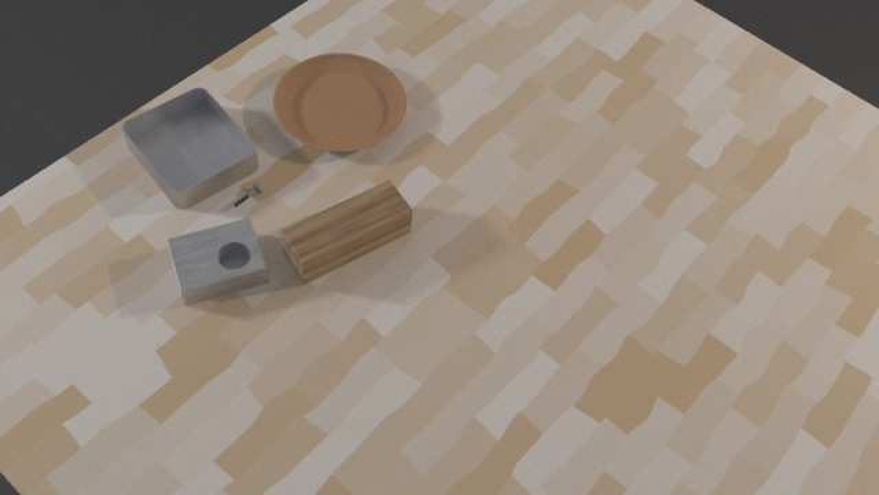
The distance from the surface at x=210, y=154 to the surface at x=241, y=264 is 6.5 in.
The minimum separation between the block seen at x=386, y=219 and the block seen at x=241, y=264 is 0.9 in.
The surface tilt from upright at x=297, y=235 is 90°.
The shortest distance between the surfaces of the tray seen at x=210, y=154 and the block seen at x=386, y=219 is 4.5 in.
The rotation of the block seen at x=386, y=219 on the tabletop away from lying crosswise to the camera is 34°.
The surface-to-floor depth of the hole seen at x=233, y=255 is 0.9 in.
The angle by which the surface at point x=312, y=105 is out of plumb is 90°.
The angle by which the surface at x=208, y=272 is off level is 0°.
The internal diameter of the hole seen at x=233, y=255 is 1.4 in.
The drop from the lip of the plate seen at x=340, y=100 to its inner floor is 0.6 in.
